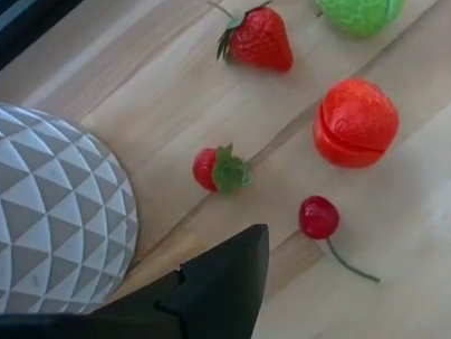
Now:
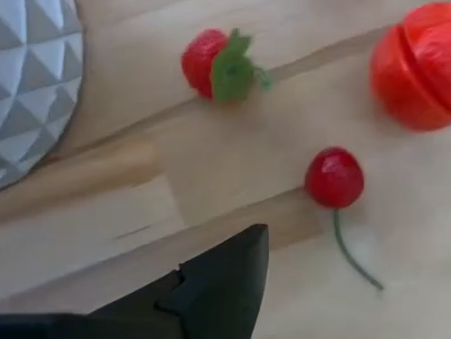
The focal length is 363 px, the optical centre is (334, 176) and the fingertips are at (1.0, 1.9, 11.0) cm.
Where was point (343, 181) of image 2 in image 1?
[323, 218]
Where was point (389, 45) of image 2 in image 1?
[317, 124]
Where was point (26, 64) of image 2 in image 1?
[107, 215]
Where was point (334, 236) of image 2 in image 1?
[333, 255]
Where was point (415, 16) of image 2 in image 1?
[327, 100]
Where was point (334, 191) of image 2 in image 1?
[319, 227]
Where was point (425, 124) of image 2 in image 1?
[362, 163]
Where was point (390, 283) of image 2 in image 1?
[383, 276]
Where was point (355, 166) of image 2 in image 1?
[329, 204]
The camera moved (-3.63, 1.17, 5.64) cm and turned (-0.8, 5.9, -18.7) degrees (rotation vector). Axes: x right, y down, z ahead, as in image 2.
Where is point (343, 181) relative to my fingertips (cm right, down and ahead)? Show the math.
Same point in image 1: (323, 218)
Lens distortion: small
Corrected for the turn = (323, 218) rotated by (0.8, -5.9, 18.7) degrees = (274, 201)
Shift in x = 274 - 343 = -69 px
Pixels from centre = 274 - 334 = -60 px
Depth = (focal length × move right - pixels from centre × move ahead) / shift = (363 × (-3.63) - (-60) × 5.64) / (-69) = (-1317.69 - (-338.4)) / (-69) = -979.29 / (-69) = 14.2 cm
Right of the camera = (x - centre x) × depth / focal length = (343 - 334) × 14.2 / 363 = 0.4 cm
Down from the camera = (y - centre y) × depth / focal length = (181 - 176) × 14.2 / 363 = 0.2 cm
Offset = (right, down, depth) - fingertips = (0.4, 0.2, 14.2) - (1.0, 1.9, 11.0) = (-0.6, -1.7, 3.2) cm
Would the fingertips close on that exact spot? no
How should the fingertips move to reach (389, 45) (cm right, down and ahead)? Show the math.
Same point in image 1: (317, 124)
Lens distortion: small
Corrected for the turn = (317, 124) rotated by (0.8, -5.9, 18.7) degrees = (298, 110)
Shift in x = 298 - 389 = -91 px
Pixels from centre = 298 - 334 = -36 px
Depth = (focal length × move right - pixels from centre × move ahead) / shift = (363 × (-3.63) - (-36) × 5.64) / (-91) = (-1317.69 - (-203.04)) / (-91) = -1114.65 / (-91) = 12.2 cm
Right of the camera = (x - centre x) × depth / focal length = (389 - 334) × 12.2 / 363 = 1.8 cm
Down from the camera = (y - centre y) × depth / focal length = (45 - 176) × 12.2 / 363 = -4.4 cm
Offset = (right, down, depth) - fingertips = (1.8, -4.4, 12.2) - (1.0, 1.9, 11.0) = (0.8, -6.3, 1.2) cm
Would the fingertips close on that exact spot? no
